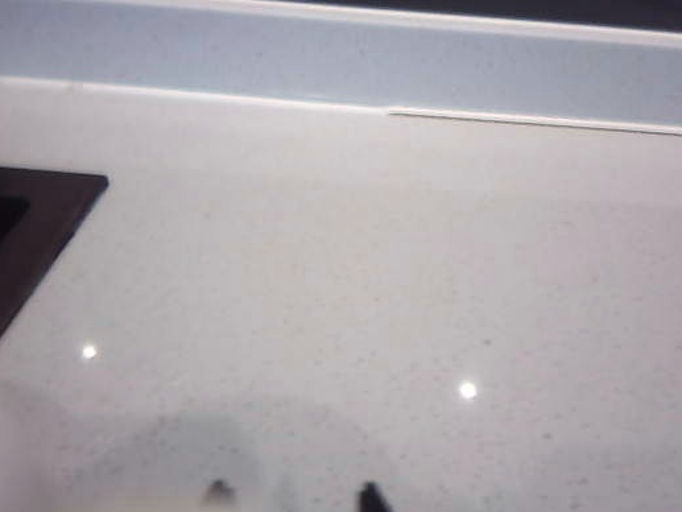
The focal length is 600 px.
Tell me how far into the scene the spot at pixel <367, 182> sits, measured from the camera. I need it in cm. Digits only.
30.5
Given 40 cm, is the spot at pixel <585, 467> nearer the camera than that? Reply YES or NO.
YES
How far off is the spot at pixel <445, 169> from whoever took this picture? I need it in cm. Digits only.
32.1
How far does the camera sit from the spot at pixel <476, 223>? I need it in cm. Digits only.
28.1
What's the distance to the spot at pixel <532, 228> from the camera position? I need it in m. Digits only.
0.279
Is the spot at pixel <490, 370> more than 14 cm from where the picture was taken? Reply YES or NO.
YES
